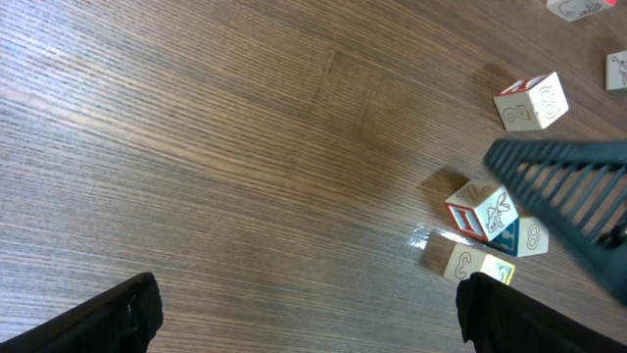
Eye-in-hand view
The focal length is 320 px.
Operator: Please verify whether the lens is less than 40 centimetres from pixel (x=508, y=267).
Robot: yes
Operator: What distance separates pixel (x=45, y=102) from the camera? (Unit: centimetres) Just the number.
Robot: 16.0
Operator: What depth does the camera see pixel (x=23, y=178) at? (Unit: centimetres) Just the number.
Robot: 16.0
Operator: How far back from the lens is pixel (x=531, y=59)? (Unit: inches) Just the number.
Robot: 9.9
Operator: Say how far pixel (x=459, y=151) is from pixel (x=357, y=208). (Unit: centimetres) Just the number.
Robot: 9.3
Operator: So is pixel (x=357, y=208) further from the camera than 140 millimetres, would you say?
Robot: yes
